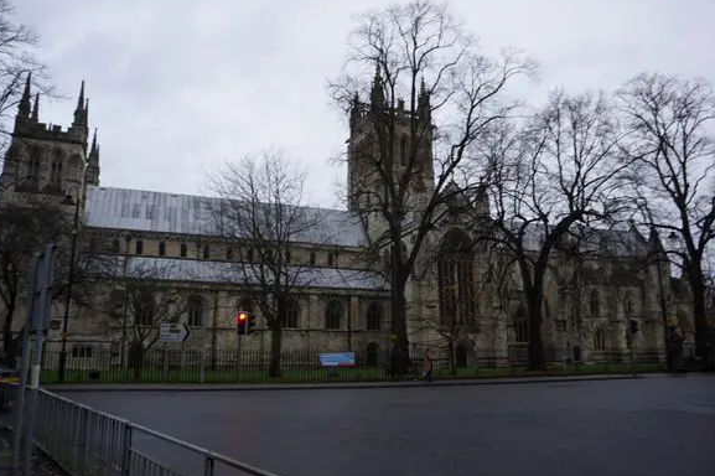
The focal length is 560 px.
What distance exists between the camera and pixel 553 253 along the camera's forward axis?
170 ft

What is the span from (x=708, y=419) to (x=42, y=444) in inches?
473

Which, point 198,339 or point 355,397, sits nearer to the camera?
point 355,397

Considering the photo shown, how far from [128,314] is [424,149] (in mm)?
22614

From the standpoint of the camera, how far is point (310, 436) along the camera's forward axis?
9.46 metres

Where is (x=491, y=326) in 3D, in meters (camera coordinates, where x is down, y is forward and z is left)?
(7.44, 46.84, -11.25)

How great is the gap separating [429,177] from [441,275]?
15039mm

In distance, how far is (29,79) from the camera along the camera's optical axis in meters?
21.4

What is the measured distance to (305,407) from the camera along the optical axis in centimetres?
1462

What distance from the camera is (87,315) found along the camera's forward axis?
41.2 metres

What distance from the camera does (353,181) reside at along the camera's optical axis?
36.7 m

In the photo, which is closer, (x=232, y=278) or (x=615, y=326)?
(x=232, y=278)

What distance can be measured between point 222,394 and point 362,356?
93.4ft

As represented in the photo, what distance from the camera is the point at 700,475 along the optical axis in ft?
21.3

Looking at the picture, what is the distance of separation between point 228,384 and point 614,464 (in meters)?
19.4

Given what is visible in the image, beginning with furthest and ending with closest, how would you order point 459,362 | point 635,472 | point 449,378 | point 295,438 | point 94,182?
point 94,182, point 459,362, point 449,378, point 295,438, point 635,472

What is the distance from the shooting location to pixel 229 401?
54.8 feet

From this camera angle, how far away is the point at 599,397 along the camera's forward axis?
16.7m

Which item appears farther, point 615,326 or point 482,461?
point 615,326

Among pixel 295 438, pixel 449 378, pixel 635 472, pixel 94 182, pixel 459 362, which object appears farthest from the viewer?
pixel 94 182

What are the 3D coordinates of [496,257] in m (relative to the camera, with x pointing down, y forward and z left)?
(1.27, 37.03, -9.22)

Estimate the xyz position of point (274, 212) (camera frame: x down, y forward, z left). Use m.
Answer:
(-1.58, 34.67, 5.16)

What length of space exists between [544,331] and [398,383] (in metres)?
34.9
